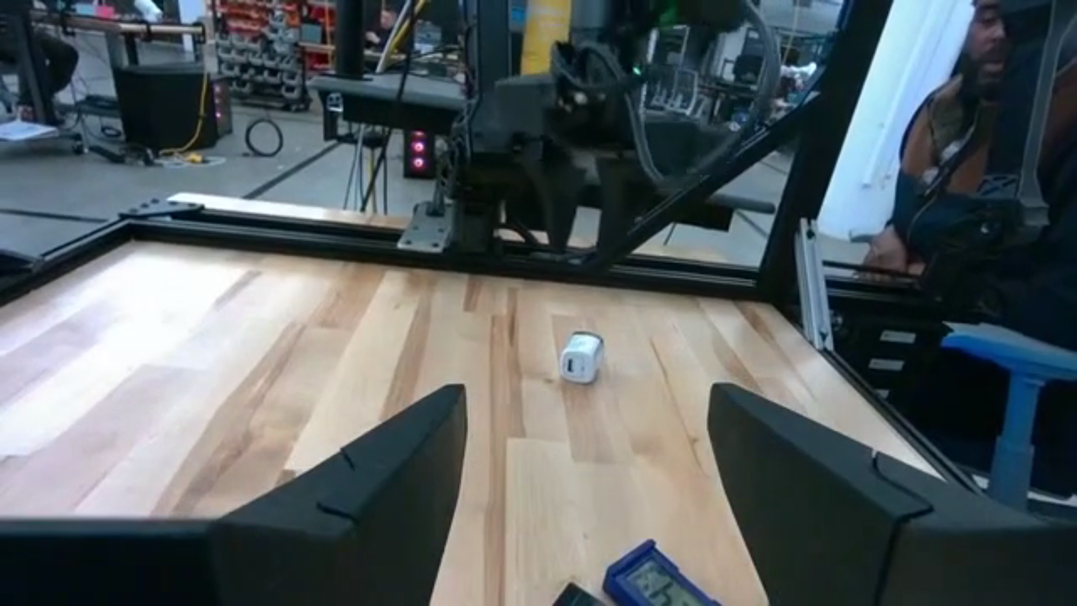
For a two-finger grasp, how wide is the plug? 3.3 cm.
